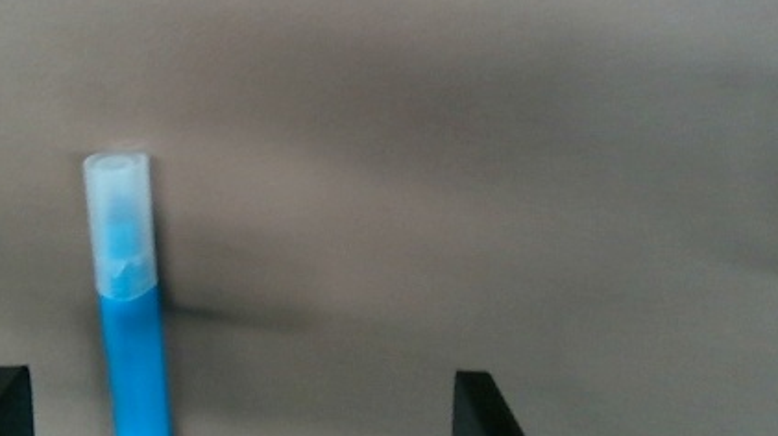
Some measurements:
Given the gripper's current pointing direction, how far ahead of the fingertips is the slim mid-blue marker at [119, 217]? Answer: 0.8 inches
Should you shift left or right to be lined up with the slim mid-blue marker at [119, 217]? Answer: left
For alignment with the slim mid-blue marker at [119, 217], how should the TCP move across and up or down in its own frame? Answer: 1.3 inches left / 1.4 inches up
